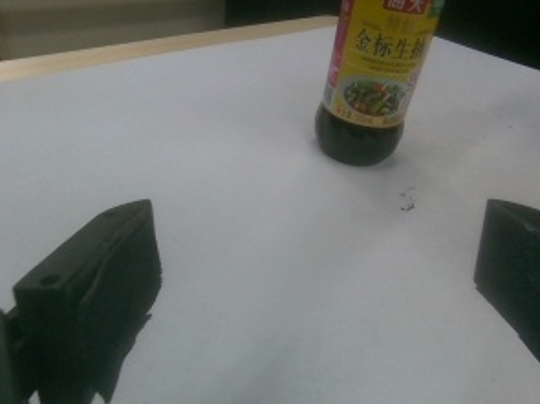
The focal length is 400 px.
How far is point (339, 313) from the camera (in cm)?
19.0
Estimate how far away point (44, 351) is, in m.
0.063
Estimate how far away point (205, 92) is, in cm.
36.4
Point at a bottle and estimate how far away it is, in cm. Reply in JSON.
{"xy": [392, 4], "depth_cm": 22.3}
